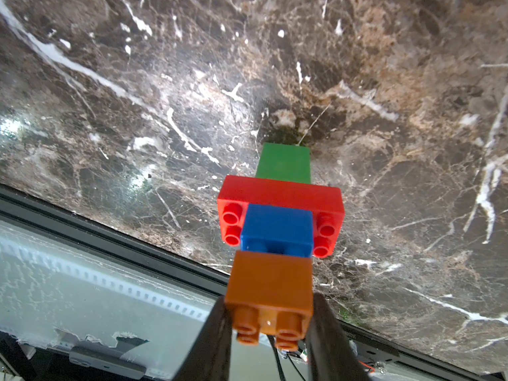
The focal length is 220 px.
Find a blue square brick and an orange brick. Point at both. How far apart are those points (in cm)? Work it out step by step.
Blue square brick: at (277, 228), depth ≈ 10.2 cm
Orange brick: at (268, 296), depth ≈ 8.3 cm
Offset across the image ≈ 2.0 cm
Depth offset = 10.2 − 8.3 = 1.9 cm
Total distance = √(offset across the image² + depth offset²) = √(2.0² + 1.9²) = 2.8 cm
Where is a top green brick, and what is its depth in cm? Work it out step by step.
Location: (283, 163)
Opposite edges: (259, 160), (309, 165)
Apparent size = √((309 − 259)² + (165 − 160)²) = 50 px
Physical size ≈ 3.2 cm
Distance = focal length × physical size ÷ apparent size = 220 × 3.2 ÷ 50 = 14.1 cm
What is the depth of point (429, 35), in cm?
11.3
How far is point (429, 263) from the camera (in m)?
0.212
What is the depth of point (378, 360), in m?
0.280
